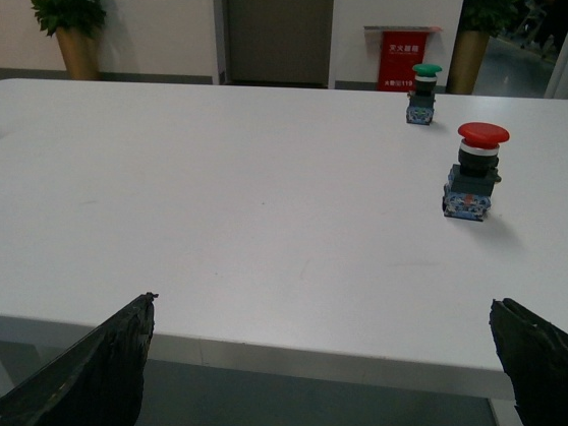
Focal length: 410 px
**Question:** In this picture, how far from the camera is the surface at [395, 128]? In cm, please. Number only.
**Answer:** 55

**Question:** How far back from the lens is the surface at [430, 190]? In cm, please. Number only.
**Answer:** 39

**Question:** What's the depth to the surface at [418, 335]? In cm, please. Number only.
**Answer:** 23

**Question:** Which is closer to the camera if you compare the surface at [519, 361] and the surface at [63, 299]?
**Answer:** surface at [519, 361]

